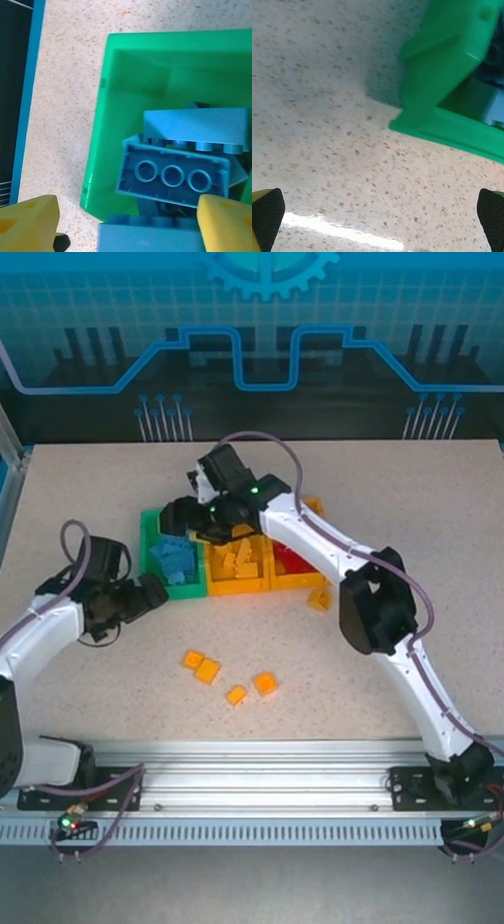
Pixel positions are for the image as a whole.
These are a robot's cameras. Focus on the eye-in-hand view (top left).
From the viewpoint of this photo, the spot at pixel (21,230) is 2.5 inches away.
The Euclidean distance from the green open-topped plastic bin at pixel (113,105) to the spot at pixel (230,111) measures 3.1 inches.
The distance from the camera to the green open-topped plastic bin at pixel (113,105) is 6.0 inches.
